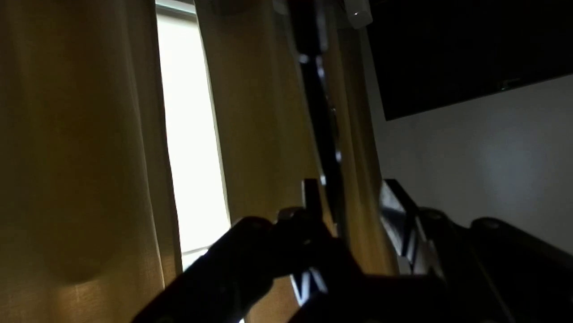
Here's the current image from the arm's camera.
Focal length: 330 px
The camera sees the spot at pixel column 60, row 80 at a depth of 2.9 feet.
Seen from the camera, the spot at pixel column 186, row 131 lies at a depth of 3.7 feet.
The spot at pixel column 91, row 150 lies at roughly 3.0 feet from the camera.
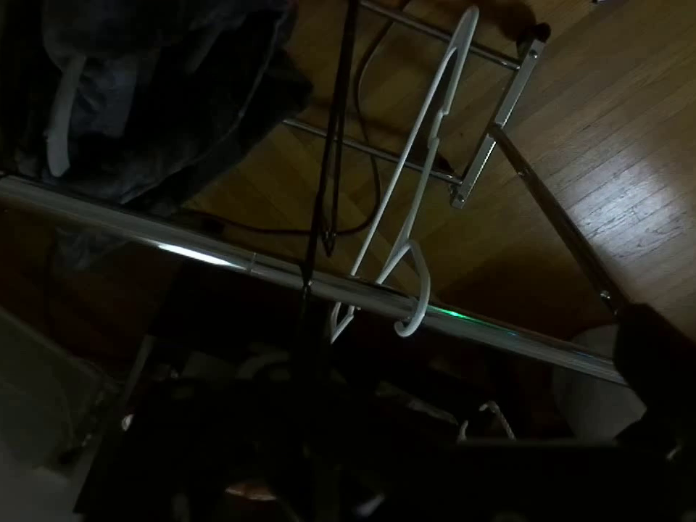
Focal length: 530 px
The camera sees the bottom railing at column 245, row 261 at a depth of 1.2 feet.
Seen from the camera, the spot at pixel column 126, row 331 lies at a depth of 4.8 feet.
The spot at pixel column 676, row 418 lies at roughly 0.4 feet from the camera.
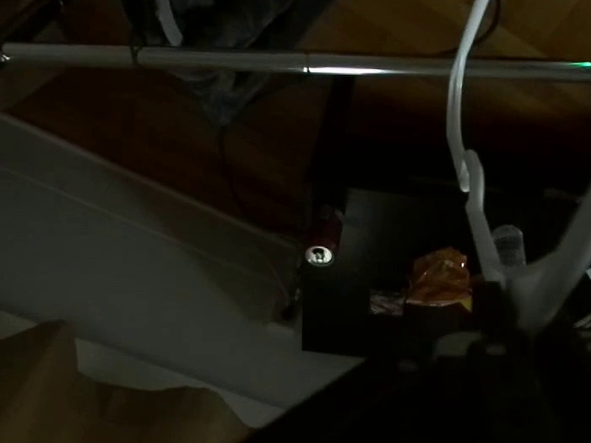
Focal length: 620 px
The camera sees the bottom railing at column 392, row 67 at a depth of 1.9 feet.
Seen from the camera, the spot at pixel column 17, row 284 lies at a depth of 4.8 feet.
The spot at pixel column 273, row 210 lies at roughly 6.2 feet from the camera.
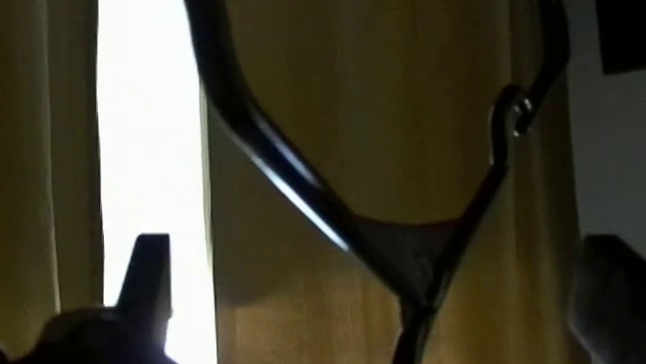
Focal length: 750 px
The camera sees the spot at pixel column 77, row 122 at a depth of 3.4 feet.
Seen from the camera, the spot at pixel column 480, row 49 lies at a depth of 4.8 feet.
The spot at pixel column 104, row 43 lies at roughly 3.6 feet from the camera.
